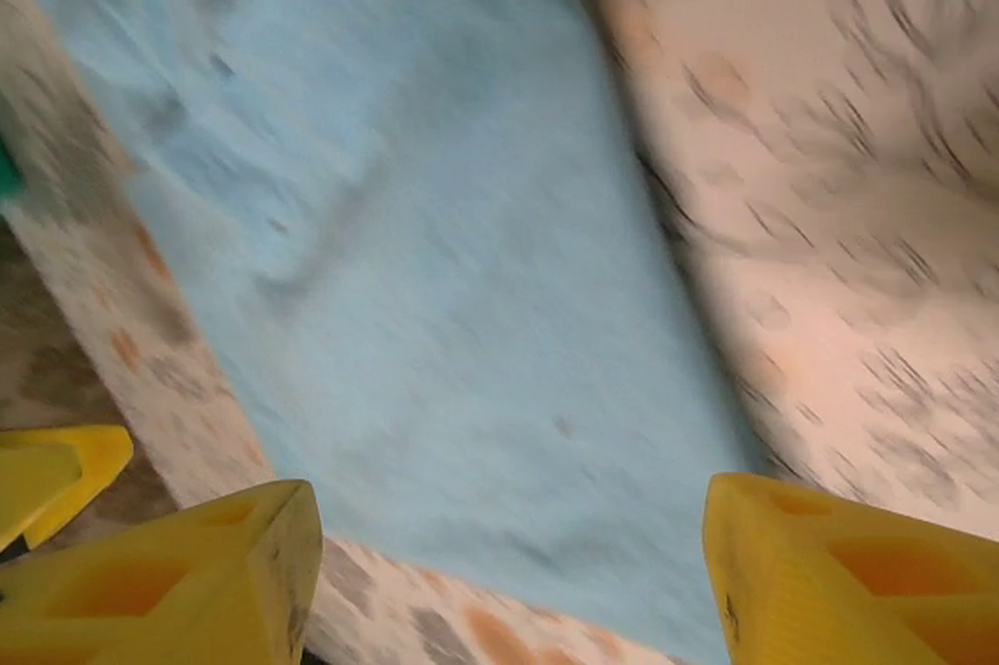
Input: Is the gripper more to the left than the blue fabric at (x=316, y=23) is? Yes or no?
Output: no
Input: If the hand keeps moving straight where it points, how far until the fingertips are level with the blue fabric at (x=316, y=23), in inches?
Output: 3.8
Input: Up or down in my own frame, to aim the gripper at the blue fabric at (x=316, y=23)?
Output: up
